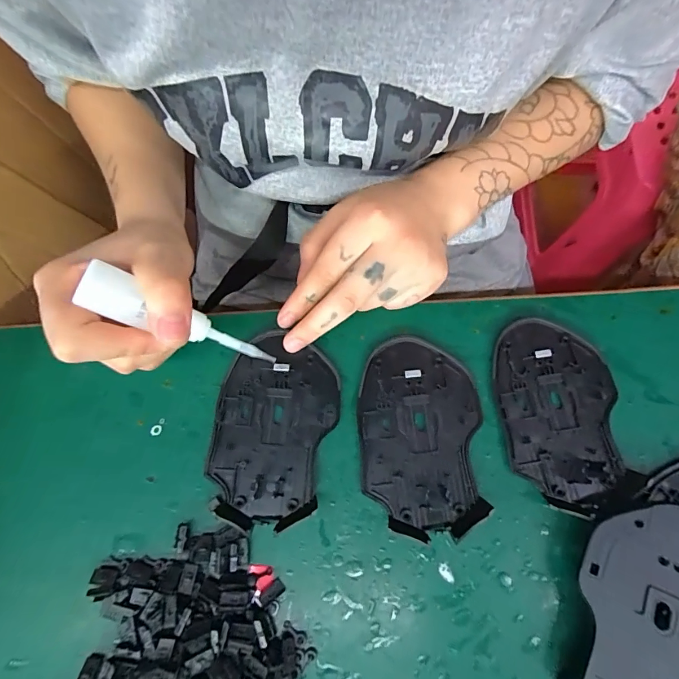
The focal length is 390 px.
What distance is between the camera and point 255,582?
21.4 cm

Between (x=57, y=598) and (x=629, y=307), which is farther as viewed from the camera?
(x=629, y=307)

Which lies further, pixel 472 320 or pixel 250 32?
pixel 472 320

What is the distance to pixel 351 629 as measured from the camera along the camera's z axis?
0.686ft

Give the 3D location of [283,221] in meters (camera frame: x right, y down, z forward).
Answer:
(-0.047, -0.099, 0.327)

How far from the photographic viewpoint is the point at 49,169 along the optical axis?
0.336 m

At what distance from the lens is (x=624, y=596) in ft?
0.640

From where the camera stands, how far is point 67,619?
0.211 m

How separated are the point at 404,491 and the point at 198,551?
12.0 cm

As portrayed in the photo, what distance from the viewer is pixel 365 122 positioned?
0.237m

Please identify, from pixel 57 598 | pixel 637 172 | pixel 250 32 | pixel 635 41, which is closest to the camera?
pixel 250 32

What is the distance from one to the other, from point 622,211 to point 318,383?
2.250ft

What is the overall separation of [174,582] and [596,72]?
0.426m

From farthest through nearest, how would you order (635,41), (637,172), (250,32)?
(637,172)
(635,41)
(250,32)

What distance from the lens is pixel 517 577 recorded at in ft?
0.714

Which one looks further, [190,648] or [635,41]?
[635,41]

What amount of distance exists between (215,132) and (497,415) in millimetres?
248

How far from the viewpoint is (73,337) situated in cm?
17.5

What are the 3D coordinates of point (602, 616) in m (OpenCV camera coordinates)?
(0.130, 0.137, 0.193)

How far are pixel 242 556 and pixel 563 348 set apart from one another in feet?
0.766

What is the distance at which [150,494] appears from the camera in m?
0.232

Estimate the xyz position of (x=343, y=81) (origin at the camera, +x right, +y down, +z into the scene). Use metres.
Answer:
(0.002, -0.146, 0.220)

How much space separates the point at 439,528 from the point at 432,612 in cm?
4.5
